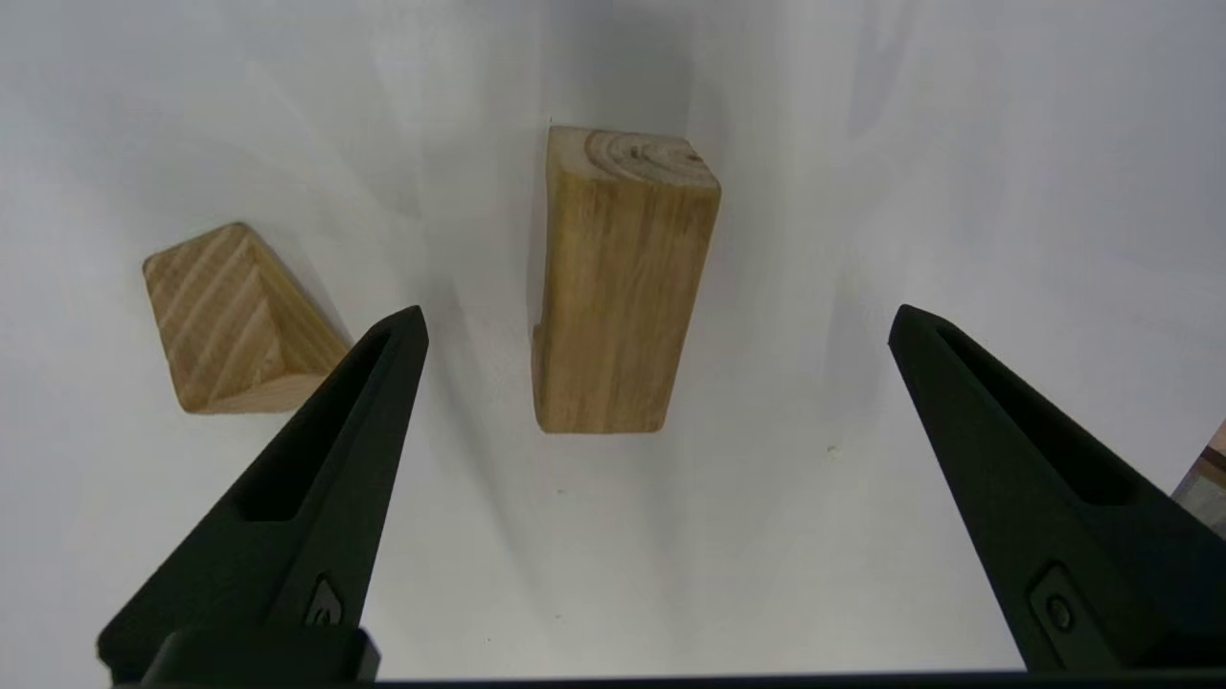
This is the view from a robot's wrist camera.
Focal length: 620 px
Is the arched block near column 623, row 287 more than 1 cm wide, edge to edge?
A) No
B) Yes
B
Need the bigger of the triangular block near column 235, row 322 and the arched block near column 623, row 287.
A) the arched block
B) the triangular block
A
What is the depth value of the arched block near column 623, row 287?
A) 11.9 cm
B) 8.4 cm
A
